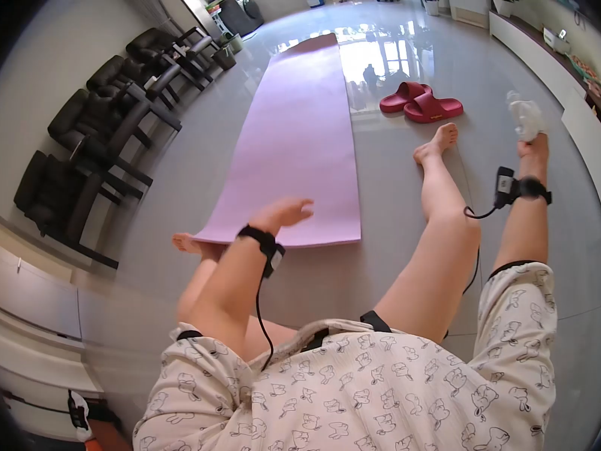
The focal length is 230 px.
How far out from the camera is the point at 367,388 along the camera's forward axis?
0.213 m

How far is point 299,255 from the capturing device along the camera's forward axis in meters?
0.647

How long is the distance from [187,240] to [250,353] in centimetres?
52.4

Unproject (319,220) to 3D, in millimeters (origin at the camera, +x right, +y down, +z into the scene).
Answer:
(55, -15, 663)

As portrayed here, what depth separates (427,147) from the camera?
66.0cm

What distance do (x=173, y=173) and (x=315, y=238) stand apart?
134.0 centimetres

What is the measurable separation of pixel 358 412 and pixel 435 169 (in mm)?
636

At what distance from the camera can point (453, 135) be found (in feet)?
2.080

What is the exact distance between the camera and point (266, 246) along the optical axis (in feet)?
1.220

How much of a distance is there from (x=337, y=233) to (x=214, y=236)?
40.0 centimetres

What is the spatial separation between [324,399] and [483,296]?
252 millimetres

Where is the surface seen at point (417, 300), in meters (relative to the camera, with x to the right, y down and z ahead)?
(0.225, 0.145, 0.389)

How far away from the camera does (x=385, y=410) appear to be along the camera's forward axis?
0.168m

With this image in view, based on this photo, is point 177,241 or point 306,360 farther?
point 177,241

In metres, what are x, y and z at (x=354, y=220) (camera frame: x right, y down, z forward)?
(0.160, -0.017, 0.669)

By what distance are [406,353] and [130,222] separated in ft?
6.167

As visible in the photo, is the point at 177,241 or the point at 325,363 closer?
the point at 325,363

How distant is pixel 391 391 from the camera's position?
0.186 m

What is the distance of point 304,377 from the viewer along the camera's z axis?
272 millimetres

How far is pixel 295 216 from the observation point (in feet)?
1.459
